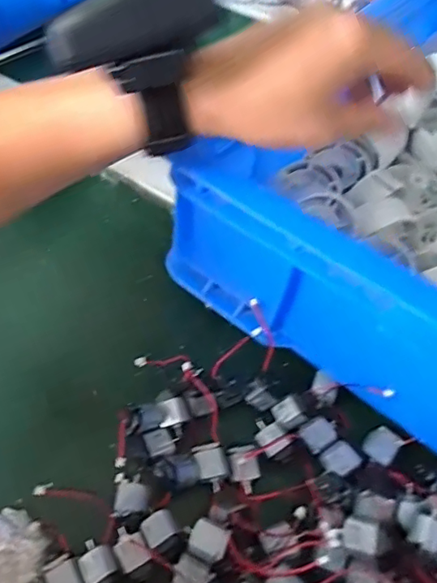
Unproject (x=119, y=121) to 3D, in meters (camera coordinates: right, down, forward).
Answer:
(-0.046, -0.077, 0.226)

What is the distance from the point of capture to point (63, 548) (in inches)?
11.80

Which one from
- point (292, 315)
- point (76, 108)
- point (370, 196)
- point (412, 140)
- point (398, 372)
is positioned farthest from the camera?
point (412, 140)

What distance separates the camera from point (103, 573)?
0.297 meters

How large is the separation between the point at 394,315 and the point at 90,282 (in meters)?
0.243

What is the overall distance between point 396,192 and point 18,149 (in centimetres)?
28.7

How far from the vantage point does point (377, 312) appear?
27.5cm

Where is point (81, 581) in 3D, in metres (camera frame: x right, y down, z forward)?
(-0.079, 0.160, 0.295)

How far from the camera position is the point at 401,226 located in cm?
41.3

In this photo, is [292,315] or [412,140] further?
[412,140]

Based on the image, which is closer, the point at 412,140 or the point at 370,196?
the point at 370,196

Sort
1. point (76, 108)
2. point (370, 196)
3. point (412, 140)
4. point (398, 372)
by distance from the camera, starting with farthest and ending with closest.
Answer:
point (412, 140) > point (370, 196) > point (398, 372) > point (76, 108)

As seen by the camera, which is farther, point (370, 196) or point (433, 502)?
point (370, 196)

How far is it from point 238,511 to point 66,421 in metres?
0.135

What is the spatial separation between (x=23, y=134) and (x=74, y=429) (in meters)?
0.225

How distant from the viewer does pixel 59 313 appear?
40.0 cm

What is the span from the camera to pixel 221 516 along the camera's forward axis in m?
0.316

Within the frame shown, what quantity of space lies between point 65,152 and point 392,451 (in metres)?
0.267

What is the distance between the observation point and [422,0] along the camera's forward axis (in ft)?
1.567

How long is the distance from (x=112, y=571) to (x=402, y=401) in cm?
19.1

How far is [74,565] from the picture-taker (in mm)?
297

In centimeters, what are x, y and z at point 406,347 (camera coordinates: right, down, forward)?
(8.9, 2.6, 28.2)

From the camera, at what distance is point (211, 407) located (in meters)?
0.353
